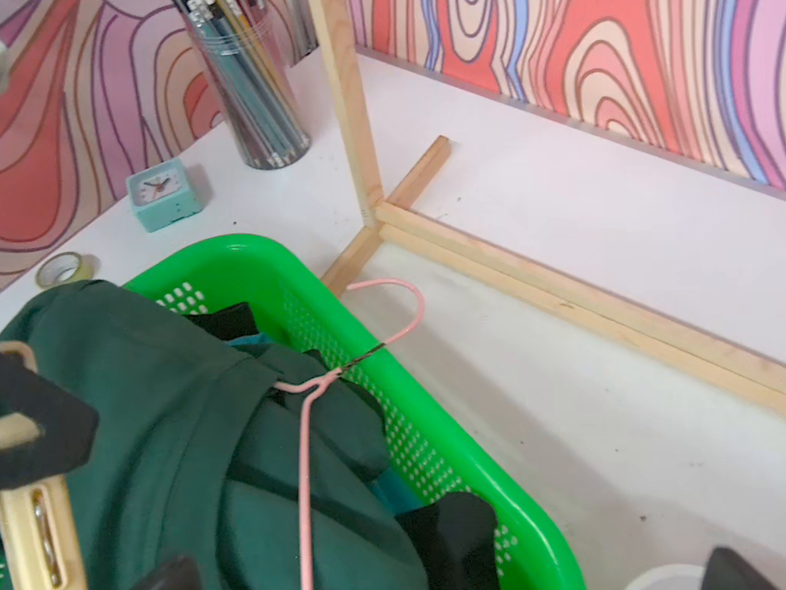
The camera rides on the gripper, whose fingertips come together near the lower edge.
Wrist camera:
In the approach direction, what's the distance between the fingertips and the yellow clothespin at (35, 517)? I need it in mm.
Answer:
40
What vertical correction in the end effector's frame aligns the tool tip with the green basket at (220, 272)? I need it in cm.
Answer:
down by 8.9
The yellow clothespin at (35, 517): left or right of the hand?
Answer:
left
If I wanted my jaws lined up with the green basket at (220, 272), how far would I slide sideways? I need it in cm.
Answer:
left by 19.5
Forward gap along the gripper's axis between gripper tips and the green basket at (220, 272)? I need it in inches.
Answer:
12.2
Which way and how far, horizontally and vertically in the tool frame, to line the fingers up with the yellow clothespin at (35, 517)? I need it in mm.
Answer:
left by 123 / down by 32
